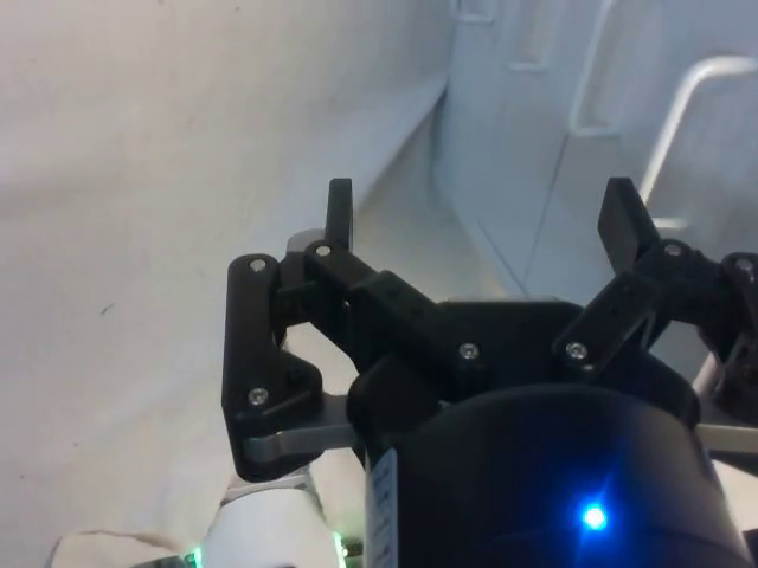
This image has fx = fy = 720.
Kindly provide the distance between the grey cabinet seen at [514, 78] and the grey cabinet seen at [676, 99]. Roughly 152 millimeters.
